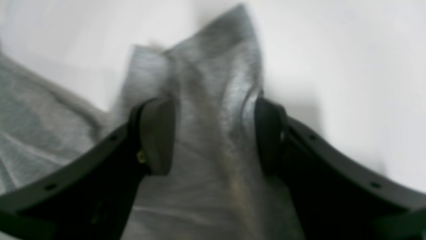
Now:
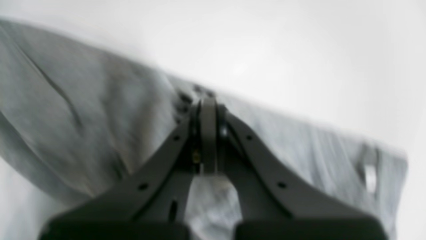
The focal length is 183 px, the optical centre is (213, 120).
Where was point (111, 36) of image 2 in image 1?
[101, 91]
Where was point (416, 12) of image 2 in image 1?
out of view
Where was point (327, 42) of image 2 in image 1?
out of view
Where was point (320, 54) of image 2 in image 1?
out of view
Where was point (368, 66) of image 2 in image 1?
out of view
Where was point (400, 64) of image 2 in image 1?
out of view
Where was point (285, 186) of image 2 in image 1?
on the gripper
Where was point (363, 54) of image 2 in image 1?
out of view
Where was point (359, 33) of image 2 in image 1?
out of view
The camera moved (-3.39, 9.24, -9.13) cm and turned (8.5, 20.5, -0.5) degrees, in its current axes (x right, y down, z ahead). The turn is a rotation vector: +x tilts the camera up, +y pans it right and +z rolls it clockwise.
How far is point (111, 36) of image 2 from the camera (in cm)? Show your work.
In image 1: (101, 91)
Lens distortion: small
Corrected for the turn = (101, 91) rotated by (-8.5, -20.5, 0.5) degrees = (-17, 111)
Shift in x = -17 - 111 = -128 px
Pixels from centre = -17 - 213 = -230 px
Depth = (focal length * move right - pixels from centre * move ahead) / shift = (183 * (-3.39) - (-230) * (-9.13)) / (-128) = (-620.37 - 2099.9) / (-128) = -2720.27 / (-128) = 21.3 cm
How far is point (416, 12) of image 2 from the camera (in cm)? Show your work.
In image 1: out of view, so can't triangulate
Depth: about 22.5 cm
